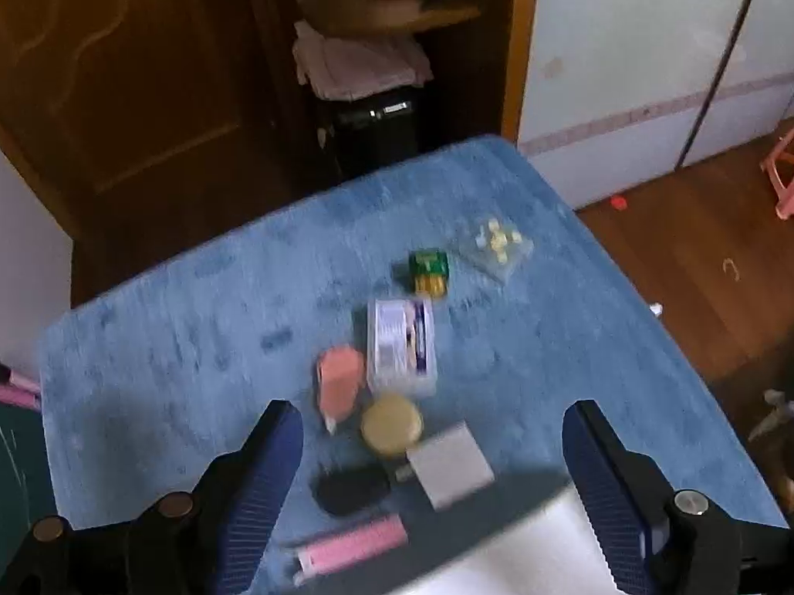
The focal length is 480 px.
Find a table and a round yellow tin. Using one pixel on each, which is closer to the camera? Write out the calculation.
Table: pixel (180, 326), depth ≈ 45.3 cm
Round yellow tin: pixel (390, 424), depth ≈ 38.8 cm
Compare the depths: 38.8 < 45.3
Closer: round yellow tin
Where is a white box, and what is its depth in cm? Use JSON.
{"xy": [450, 464], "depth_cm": 35.5}
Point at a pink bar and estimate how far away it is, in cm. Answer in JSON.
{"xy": [353, 547], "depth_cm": 33.1}
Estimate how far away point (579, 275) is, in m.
0.47
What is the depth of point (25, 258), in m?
0.95
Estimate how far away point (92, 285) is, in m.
1.26
